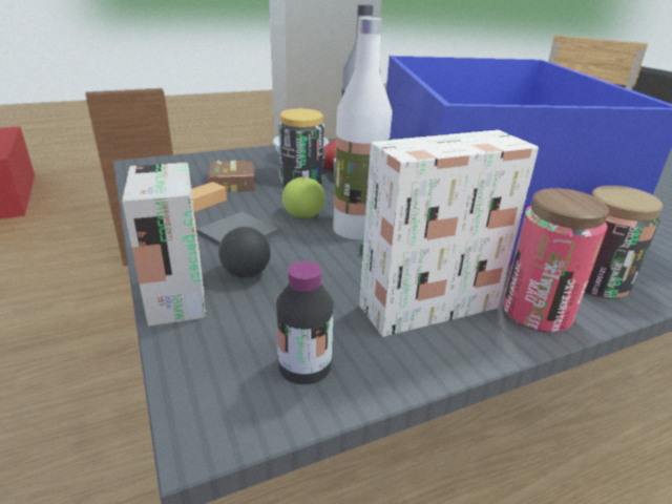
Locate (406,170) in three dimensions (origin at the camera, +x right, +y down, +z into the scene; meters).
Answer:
(0.065, -0.074, 0.436)

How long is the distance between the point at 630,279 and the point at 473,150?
0.298m

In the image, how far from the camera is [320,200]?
0.758 metres

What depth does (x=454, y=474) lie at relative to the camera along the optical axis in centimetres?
120.0

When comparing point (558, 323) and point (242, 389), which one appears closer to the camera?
point (242, 389)

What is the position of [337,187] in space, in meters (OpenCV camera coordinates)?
(0.002, -0.096, 0.706)

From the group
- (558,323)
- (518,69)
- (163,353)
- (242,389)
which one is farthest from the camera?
(518,69)

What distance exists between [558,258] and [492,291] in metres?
0.092

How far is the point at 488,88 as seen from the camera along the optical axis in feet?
3.079

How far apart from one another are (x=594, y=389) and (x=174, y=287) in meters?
1.412

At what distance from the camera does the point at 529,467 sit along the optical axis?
1223 mm

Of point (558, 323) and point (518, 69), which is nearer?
point (558, 323)

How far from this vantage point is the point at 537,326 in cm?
54.1

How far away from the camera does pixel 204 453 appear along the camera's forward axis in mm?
396

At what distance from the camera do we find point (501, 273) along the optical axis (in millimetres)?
556

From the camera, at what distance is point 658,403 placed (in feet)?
4.677

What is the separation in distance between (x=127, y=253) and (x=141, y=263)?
197 mm

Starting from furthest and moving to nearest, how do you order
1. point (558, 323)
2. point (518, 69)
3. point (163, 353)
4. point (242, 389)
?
point (518, 69) → point (558, 323) → point (163, 353) → point (242, 389)

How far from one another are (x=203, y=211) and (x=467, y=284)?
0.460m

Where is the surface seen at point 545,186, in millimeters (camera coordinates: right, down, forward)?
(272, -85, 619)

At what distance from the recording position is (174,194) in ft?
1.550

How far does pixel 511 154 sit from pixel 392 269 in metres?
0.165
